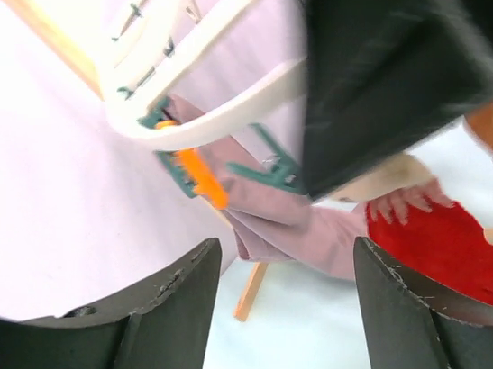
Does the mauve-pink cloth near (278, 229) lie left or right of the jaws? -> Left
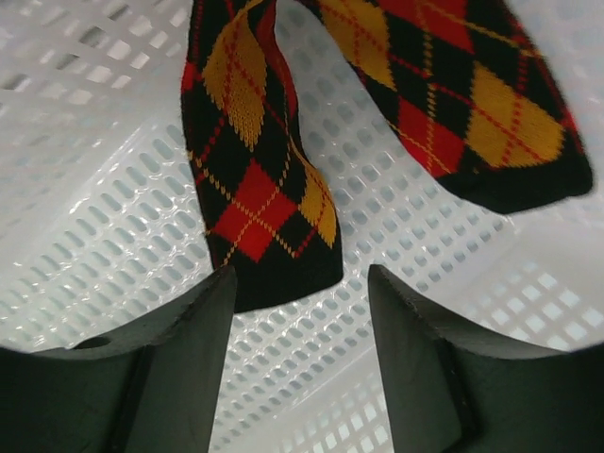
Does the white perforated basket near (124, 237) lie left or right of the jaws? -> Left
